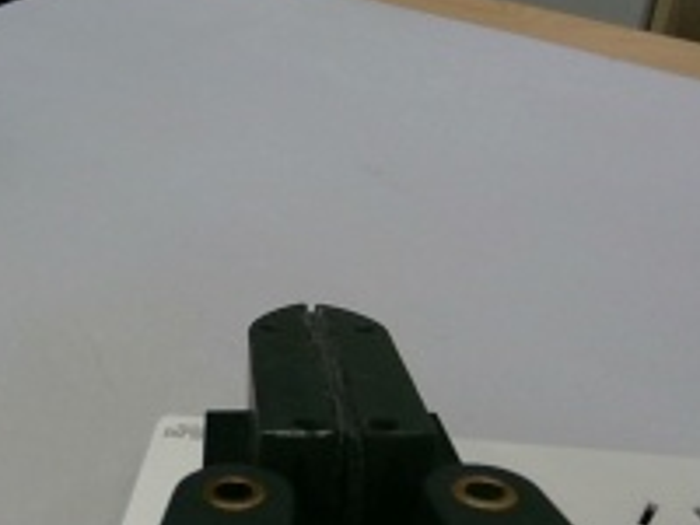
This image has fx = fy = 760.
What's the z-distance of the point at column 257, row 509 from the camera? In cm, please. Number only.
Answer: 6.7
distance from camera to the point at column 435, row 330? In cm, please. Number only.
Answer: 28.0
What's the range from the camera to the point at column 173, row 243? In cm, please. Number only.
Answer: 32.1
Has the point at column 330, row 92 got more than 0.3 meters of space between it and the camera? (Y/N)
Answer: Y
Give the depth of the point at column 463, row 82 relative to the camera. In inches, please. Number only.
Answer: 17.3
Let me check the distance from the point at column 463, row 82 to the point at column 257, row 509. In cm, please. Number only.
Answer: 39.8
